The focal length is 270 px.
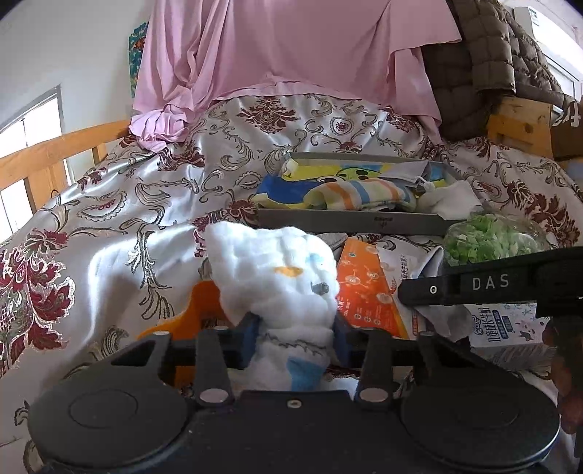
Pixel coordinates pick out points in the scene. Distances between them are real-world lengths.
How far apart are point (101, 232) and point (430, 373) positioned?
31.7 centimetres

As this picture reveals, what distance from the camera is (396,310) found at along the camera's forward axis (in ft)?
0.608

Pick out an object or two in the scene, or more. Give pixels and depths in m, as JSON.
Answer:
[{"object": "floral satin bedspread", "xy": [128, 204], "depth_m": 0.311}, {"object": "milk carton", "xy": [506, 327], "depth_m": 0.172}, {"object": "striped cloth", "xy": [364, 193], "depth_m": 0.343}, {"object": "white muslin cloth", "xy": [273, 270], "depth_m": 0.139}, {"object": "grey tray", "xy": [349, 223], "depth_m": 0.356}]

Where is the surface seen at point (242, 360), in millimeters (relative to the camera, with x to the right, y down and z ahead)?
(-20, 40, 94)

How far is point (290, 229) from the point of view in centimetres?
16.5

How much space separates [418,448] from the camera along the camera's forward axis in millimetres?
40

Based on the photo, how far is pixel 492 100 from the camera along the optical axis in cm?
57.0

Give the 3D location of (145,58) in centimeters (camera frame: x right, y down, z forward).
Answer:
(-63.5, -81.7, 80.3)

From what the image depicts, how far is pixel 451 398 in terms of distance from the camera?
2.07 inches

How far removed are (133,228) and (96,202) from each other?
0.126 metres

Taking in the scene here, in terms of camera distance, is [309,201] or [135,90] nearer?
[309,201]

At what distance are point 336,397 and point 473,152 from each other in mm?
756

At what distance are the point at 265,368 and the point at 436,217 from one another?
306 millimetres

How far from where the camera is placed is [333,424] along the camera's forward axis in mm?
51

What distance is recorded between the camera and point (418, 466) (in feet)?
0.117

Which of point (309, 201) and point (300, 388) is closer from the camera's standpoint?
point (300, 388)

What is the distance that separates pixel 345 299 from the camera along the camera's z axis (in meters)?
0.189

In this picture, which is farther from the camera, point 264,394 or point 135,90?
point 135,90
